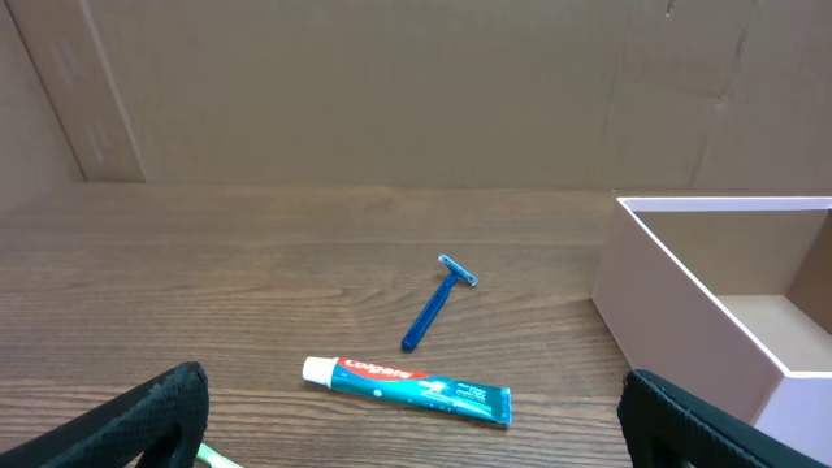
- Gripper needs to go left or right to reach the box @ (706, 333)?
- Right.
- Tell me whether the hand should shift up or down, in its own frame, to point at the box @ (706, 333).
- Down.
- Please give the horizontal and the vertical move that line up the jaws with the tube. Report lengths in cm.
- Left 0.4 cm, down 14.4 cm.
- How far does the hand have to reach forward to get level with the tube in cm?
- 13.8 cm.
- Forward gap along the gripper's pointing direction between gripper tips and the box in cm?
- 11.4 cm.
